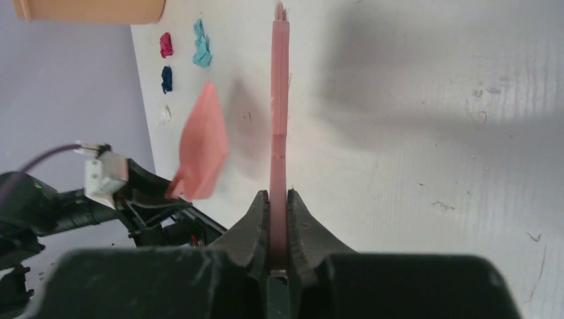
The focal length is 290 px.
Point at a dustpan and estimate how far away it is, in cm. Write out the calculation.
Location: (204, 146)
Endpoints: (190, 200), (217, 96)
Span in pixels = √((217 - 190)² + (200 - 96)²) = 107 px
Real span ≈ 15.3 cm
Distance from the camera = focal length × real span / span in pixels = 290 × 15.3 / 107 = 41.5 cm
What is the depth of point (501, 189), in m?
0.203
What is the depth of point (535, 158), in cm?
18.5
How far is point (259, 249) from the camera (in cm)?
7.7
